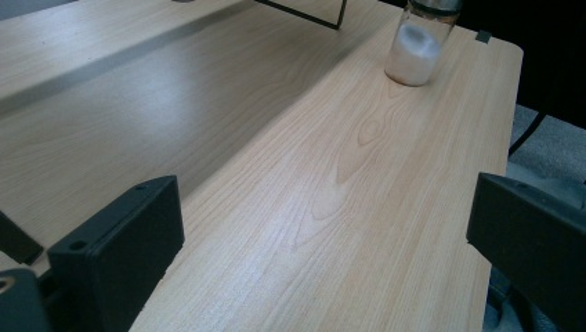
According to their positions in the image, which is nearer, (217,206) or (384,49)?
(217,206)

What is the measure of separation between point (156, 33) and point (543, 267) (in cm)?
57.1

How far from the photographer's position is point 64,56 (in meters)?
0.424

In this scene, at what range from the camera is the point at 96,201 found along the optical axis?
0.269 metres

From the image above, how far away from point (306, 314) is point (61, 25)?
57.6cm

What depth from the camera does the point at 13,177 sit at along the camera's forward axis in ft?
0.910

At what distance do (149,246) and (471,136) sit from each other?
0.419 metres

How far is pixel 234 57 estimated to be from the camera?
0.471 meters

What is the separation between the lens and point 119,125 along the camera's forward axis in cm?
34.0

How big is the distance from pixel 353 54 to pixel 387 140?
0.724ft

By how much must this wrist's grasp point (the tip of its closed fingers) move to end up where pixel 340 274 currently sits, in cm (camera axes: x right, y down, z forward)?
(2.9, 8.1, 13.1)

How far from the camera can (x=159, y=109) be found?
365mm

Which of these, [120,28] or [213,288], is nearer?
[213,288]

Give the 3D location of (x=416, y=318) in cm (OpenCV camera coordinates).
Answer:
(9.4, 11.6, 22.7)

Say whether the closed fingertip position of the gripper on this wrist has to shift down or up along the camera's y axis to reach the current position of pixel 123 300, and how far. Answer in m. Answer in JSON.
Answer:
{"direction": "down", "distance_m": 0.022}

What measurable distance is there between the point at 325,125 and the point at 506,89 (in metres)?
0.332

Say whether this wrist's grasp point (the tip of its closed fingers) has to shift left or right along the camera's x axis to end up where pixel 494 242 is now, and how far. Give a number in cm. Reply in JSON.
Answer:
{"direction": "right", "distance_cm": 4.6}

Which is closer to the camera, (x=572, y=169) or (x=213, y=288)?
(x=213, y=288)

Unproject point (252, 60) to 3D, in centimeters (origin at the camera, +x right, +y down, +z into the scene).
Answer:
(-6.5, -16.7, 47.2)

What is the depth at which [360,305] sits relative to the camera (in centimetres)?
22.9

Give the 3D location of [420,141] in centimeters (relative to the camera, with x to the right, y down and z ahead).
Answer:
(15.9, -3.1, 37.3)

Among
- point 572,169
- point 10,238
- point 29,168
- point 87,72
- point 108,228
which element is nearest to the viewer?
point 108,228

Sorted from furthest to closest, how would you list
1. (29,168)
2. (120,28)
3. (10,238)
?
(120,28) → (29,168) → (10,238)

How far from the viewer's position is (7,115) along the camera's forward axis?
332 millimetres

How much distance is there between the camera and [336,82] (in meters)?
0.449

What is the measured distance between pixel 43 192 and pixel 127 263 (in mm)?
277

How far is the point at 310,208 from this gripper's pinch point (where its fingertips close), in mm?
177
